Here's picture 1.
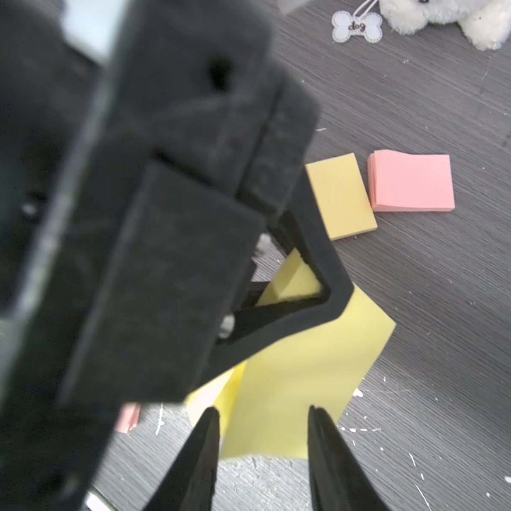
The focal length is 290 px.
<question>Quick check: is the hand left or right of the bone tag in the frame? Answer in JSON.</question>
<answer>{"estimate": "left"}</answer>
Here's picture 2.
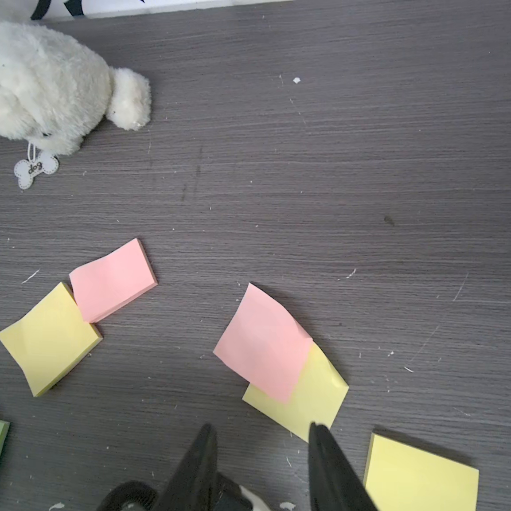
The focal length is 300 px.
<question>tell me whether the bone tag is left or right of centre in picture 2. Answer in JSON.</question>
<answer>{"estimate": "left"}</answer>
